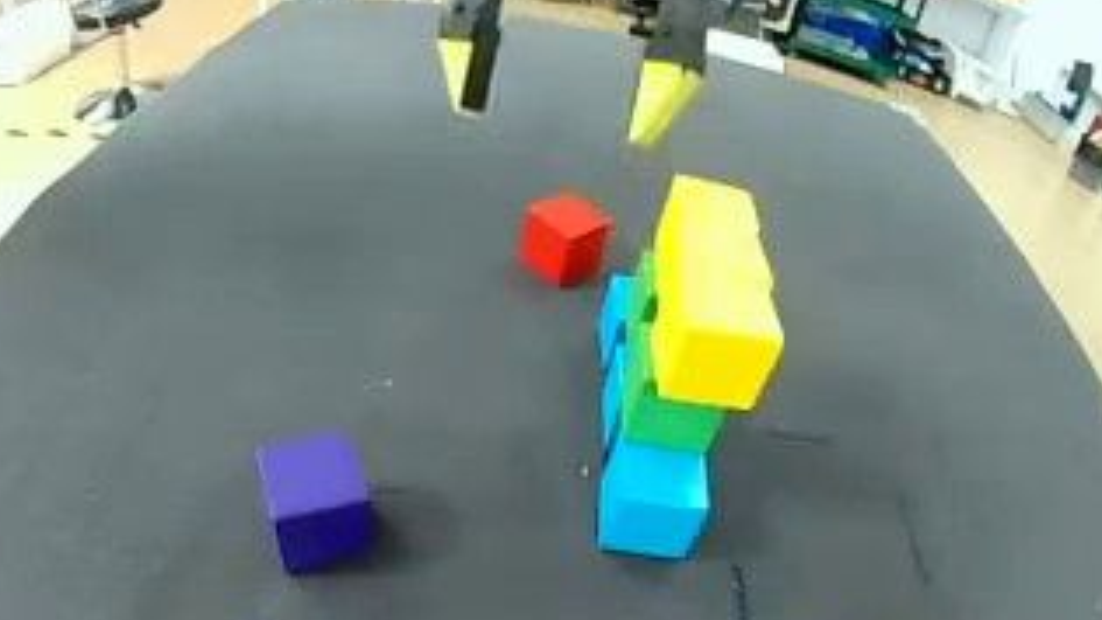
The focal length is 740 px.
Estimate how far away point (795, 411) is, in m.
0.322
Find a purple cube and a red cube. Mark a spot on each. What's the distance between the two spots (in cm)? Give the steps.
Purple cube: pixel (316, 485), depth ≈ 21.1 cm
Red cube: pixel (564, 232), depth ≈ 34.1 cm
Difference across the image ≈ 12.7 cm
Depth difference = 34.1 − 21.1 = 13.0 cm
Total distance = √(difference across the image² + depth difference²) = √(12.7² + 13.0²) = 18.2 cm
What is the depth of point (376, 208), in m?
0.376
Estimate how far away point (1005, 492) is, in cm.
30.9
